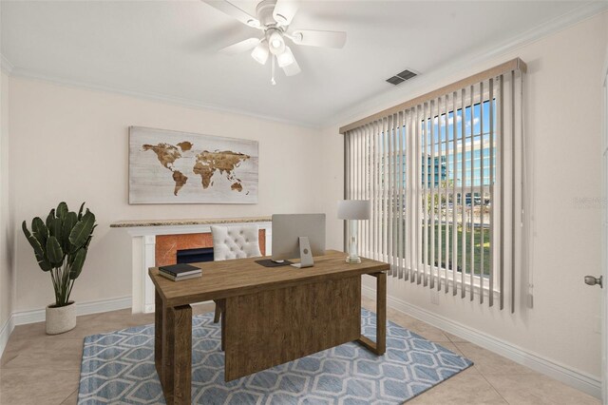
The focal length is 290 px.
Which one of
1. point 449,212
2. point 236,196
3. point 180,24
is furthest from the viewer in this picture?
point 236,196

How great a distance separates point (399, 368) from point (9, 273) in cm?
376

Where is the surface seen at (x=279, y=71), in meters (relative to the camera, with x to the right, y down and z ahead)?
(-0.25, -1.35, 2.98)

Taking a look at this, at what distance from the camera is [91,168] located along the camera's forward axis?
3326mm

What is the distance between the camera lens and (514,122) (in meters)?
2.36

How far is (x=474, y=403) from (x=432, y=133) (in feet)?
7.55

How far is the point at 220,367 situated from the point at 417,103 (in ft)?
10.2

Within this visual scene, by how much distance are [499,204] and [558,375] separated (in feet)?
4.26

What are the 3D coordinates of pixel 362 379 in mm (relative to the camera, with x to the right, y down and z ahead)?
(423, 1282, 2086)

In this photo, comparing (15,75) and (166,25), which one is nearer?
(166,25)

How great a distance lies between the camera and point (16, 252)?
3.00 metres

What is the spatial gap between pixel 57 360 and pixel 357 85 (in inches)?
150

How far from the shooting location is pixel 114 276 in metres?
3.46

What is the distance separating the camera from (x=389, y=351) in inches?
97.7

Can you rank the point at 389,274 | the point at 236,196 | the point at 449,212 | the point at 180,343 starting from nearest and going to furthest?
the point at 180,343 < the point at 449,212 < the point at 389,274 < the point at 236,196

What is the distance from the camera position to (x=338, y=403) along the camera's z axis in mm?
1842

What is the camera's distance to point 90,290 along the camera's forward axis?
333 cm

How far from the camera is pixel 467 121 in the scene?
2.65 m

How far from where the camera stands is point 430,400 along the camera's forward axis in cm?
188

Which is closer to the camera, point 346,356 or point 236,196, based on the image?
point 346,356

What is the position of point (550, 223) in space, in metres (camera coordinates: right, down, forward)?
(1.85, 0.16, 2.17)

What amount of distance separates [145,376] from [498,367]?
8.81 feet

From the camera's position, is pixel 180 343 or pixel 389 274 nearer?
pixel 180 343
